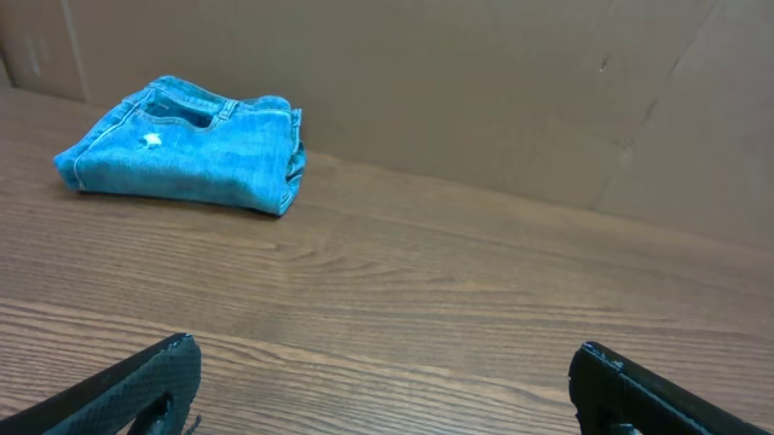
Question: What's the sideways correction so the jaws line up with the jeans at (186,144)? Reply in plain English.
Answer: 22.2 cm to the left, approximately.

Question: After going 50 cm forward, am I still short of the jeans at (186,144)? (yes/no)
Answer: No.

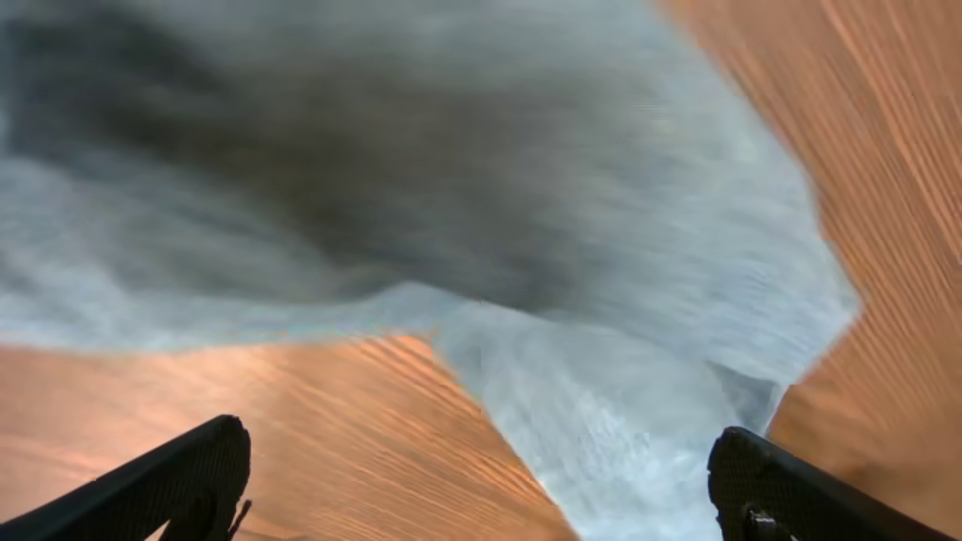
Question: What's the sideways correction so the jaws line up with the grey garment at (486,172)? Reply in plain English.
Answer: 0.2 cm to the right, approximately.

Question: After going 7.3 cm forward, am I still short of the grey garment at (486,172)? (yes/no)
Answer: Yes.

